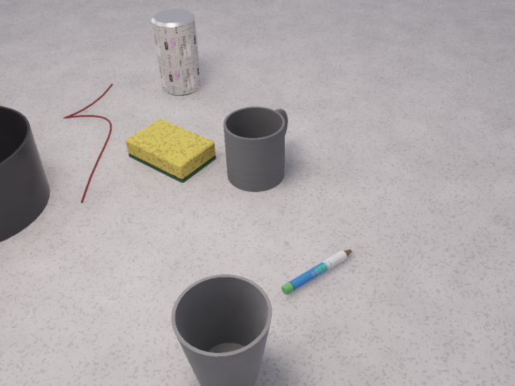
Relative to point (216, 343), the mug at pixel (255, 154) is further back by 5.6 inches.
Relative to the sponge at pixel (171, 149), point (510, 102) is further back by 4.9 inches.
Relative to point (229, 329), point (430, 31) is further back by 21.6 inches.
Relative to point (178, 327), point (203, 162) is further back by 11.1 inches.
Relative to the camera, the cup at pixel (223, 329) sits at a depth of 19.3 inches.
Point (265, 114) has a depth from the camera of 26.9 inches.
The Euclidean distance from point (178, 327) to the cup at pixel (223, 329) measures 2.8 inches.
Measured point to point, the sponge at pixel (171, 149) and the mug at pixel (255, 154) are 5.0 inches apart.
